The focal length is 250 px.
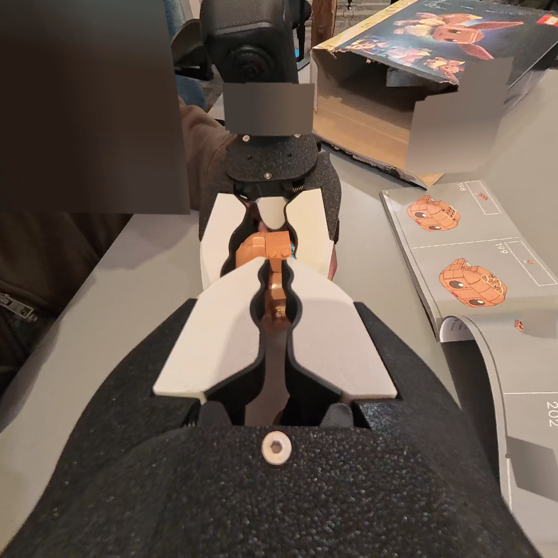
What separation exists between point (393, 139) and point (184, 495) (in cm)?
44.3

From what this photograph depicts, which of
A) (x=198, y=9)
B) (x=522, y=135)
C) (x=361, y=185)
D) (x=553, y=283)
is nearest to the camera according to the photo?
(x=553, y=283)

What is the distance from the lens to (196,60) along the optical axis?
0.37 m

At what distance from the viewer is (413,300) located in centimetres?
24.7

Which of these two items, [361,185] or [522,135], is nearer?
[361,185]

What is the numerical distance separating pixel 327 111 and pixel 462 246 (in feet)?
1.02

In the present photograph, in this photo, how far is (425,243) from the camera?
10.74 inches

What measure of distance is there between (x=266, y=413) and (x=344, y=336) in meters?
0.16

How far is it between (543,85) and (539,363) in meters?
0.51

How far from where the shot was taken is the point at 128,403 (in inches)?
2.38

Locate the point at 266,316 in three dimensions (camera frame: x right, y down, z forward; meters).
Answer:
(-0.008, 0.024, 0.157)

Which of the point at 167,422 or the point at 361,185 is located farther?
the point at 361,185

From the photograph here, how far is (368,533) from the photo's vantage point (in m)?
0.04

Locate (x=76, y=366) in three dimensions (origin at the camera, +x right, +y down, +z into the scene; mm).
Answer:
(-198, 86, 242)

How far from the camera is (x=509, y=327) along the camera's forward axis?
0.18 metres

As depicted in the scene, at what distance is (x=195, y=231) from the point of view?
31.3 cm

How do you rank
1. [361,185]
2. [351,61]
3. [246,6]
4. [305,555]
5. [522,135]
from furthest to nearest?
[351,61] → [522,135] → [361,185] → [246,6] → [305,555]

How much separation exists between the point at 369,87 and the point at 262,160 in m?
0.40

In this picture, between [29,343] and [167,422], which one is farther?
[29,343]

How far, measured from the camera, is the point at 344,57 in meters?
0.42

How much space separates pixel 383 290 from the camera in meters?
0.26

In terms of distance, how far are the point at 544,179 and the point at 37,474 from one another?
0.61 m

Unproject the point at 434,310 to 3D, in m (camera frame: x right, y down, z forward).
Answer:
(0.145, 0.029, 0.231)
